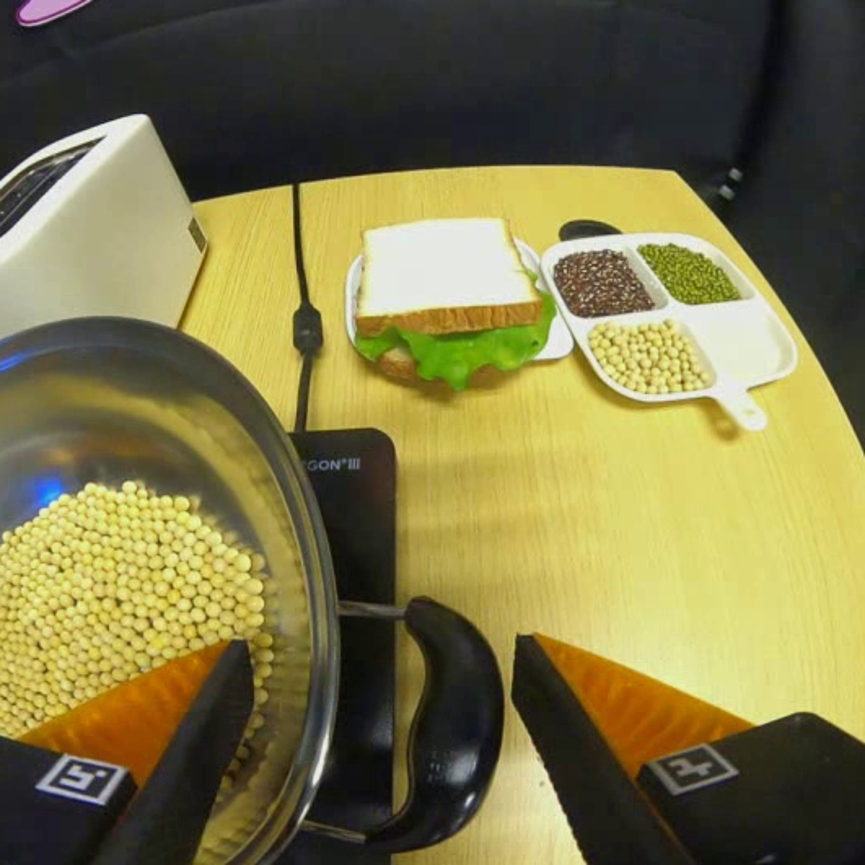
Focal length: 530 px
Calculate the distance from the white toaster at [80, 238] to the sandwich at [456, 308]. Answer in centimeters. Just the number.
22.1

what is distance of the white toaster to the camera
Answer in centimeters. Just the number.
25.1

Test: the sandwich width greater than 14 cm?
no

